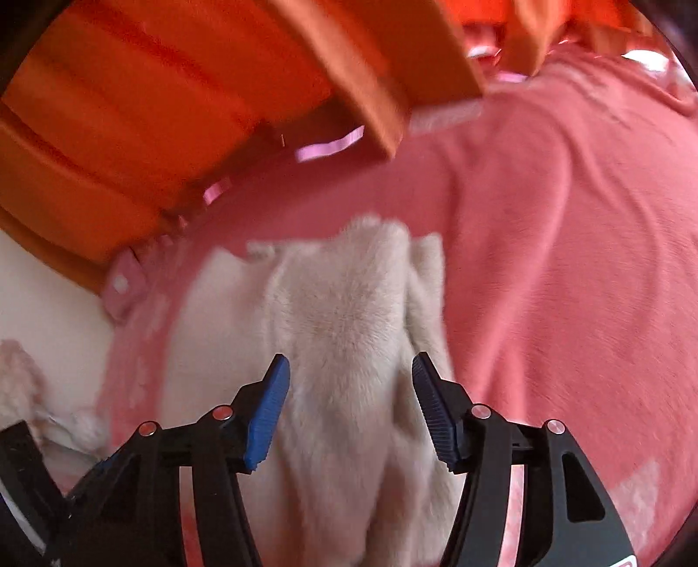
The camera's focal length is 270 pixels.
Q1. Tell me the distance from the viewpoint to the spot at (x=225, y=153).
A1. 0.421 m

Q2. Check whether the spot at (x=181, y=135) lies at a greater depth than the spot at (x=234, y=169). (yes/no)
A2. no

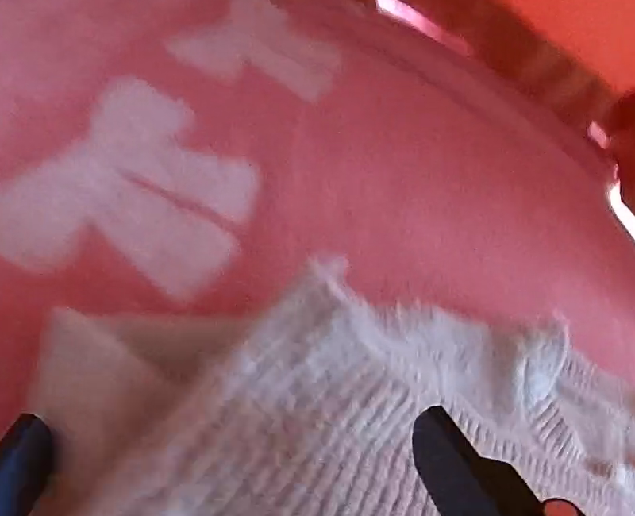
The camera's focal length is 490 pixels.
Q3. Tell me the distance from the viewpoint to the spot at (x=32, y=65).
A3. 0.184 m

Q4. Check whether the spot at (x=125, y=185) lies at a greater depth than the spot at (x=26, y=461). (yes/no)
A4. yes

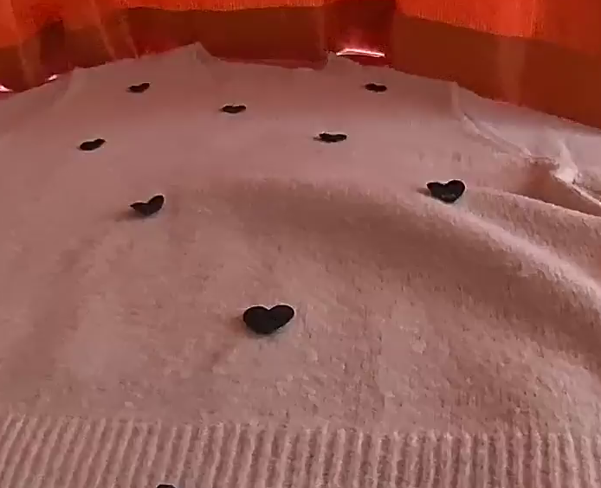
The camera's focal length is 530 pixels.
Q5. Tell me the distance from the viewpoint to the spot at (x=279, y=244).
A5. 0.269 m

Q6. Check whether the spot at (x=565, y=433) lies at a greater depth than the spot at (x=598, y=105). (yes/no)
A6. no

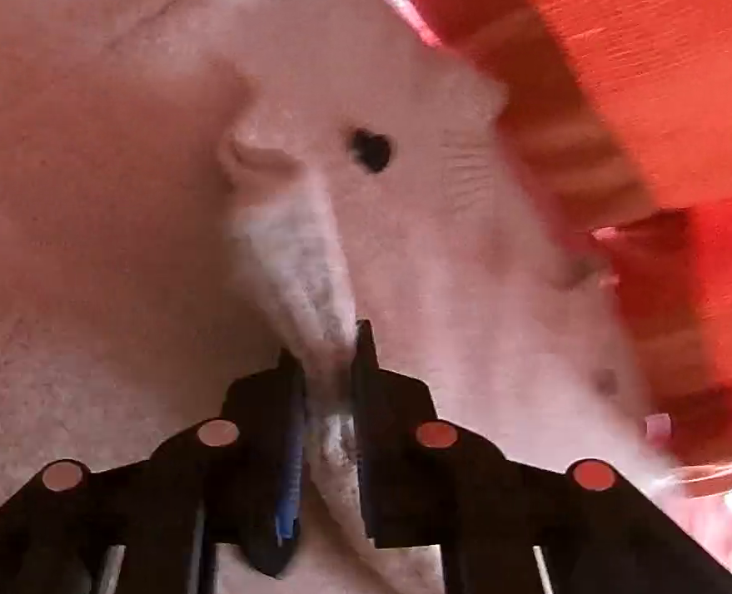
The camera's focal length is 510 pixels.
Q7. Tell me the distance from the viewpoint to the spot at (x=616, y=187).
A7. 0.263 m

Q8. Check whether the spot at (x=699, y=422) lies at a greater depth than the spot at (x=563, y=60). (yes/no)
A8. yes

